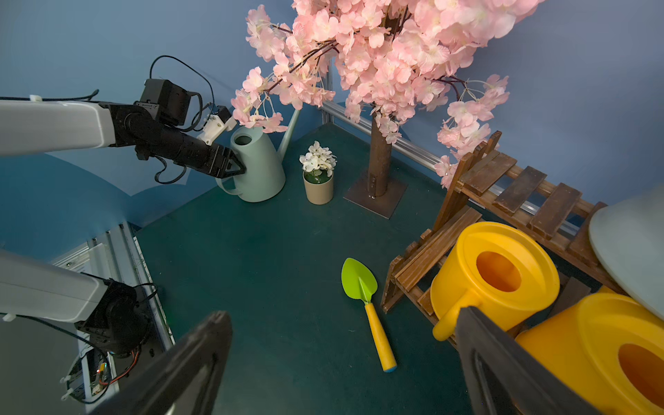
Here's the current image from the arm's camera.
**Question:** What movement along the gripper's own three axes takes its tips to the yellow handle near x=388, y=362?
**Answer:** right by 96 mm / down by 329 mm / forward by 179 mm

